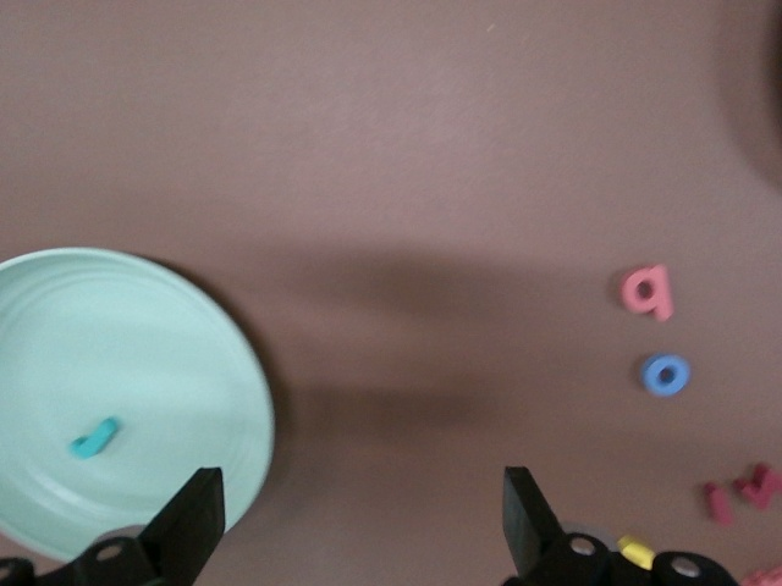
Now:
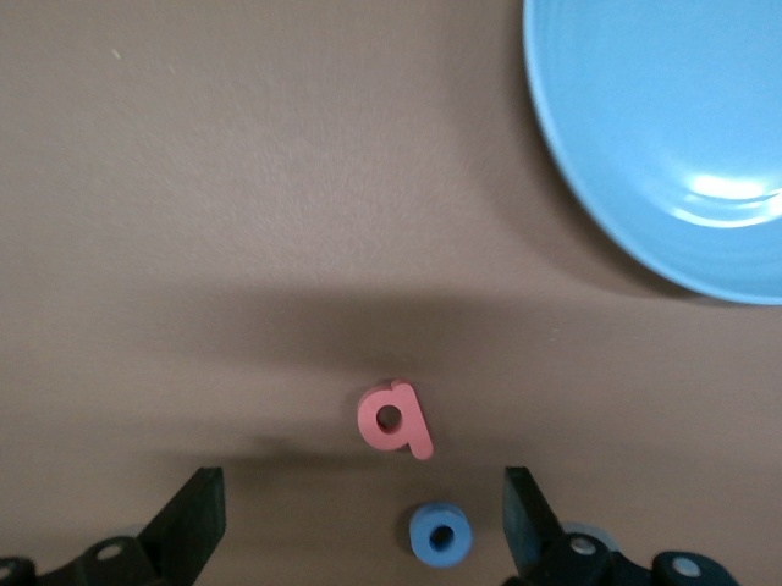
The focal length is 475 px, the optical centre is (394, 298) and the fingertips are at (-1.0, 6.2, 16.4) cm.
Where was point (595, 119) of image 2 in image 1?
out of view
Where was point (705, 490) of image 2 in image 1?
out of view
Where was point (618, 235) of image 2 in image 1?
out of view
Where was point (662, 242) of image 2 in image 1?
out of view
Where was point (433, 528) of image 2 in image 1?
[661, 369]
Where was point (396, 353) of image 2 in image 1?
[655, 244]
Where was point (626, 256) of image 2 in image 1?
out of view
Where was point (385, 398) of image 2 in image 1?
[645, 275]
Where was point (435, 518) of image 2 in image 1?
[664, 361]
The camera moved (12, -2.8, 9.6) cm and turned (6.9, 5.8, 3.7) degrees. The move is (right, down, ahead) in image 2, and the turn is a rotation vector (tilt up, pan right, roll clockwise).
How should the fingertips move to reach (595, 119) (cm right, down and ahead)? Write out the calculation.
Same point in image 1: out of view, so can't triangulate
Depth by eye ≈ 18.1 cm
Right of the camera = (x - centre x) · depth / focal length = (595 - 394) · 18.1 / 475 = 7.7 cm
Down from the camera = (y - centre y) · depth / focal length = (119 - 298) · 18.1 / 475 = -6.8 cm
From the fingertips = (right, down, depth) - fingertips = (7.7, -6.8, 18.1) - (-1.0, 6.2, 16.4) = (8.7, -13.0, 1.7) cm
Would the fingertips close on that exact spot? no
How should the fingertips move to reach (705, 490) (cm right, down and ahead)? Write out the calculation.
Same point in image 1: out of view, so can't triangulate
Depth by eye ≈ 20.9 cm
Right of the camera ≈ 13.8 cm
Down from the camera ≈ 8.6 cm
From the fingertips = (right, down, depth) - fingertips = (13.8, 8.6, 20.9) - (-1.0, 6.2, 16.4) = (14.8, 2.4, 4.5) cm
Would the fingertips close on that exact spot? no
